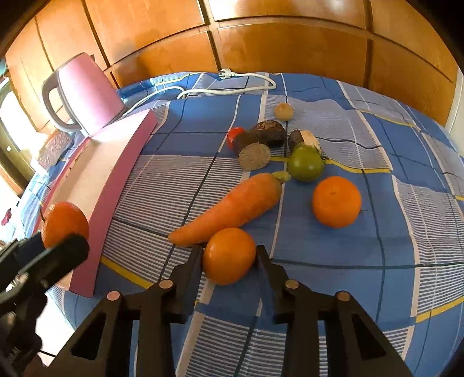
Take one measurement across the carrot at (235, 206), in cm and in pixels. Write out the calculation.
Physical span ~ 11.0 cm
Endpoints: (172, 243), (289, 176)
Span in pixels = sqrt((289 - 172)**2 + (243 - 176)**2) = 135 px
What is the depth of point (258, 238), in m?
0.133
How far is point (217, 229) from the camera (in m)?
0.129
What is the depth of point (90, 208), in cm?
18.8
